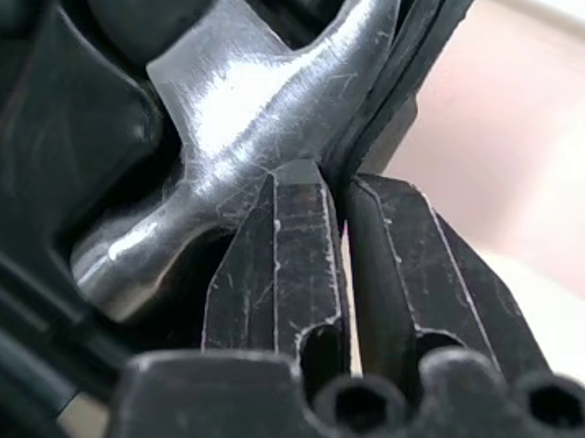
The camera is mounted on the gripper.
* **hammer position in the image:** (266, 128)
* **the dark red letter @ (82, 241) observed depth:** dark red letter not found
